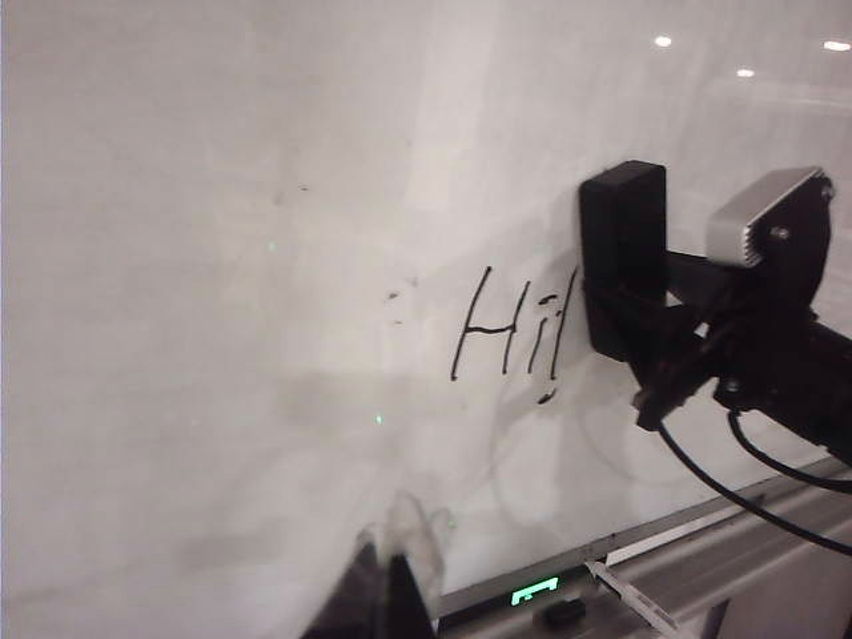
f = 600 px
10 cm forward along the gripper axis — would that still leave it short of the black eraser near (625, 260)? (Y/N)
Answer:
Y
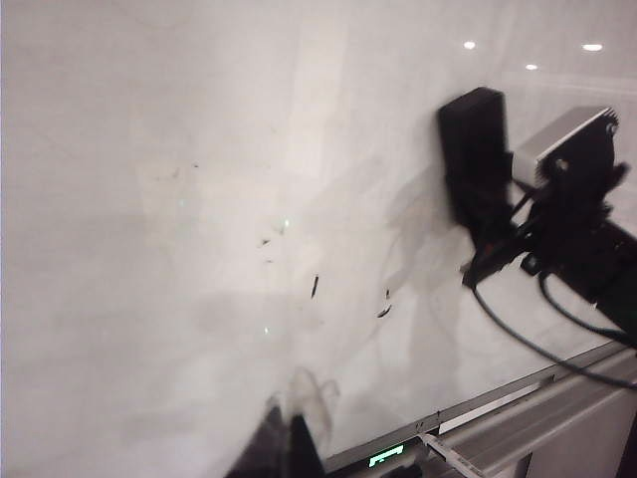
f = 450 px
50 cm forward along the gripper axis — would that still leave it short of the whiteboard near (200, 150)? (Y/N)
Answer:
N
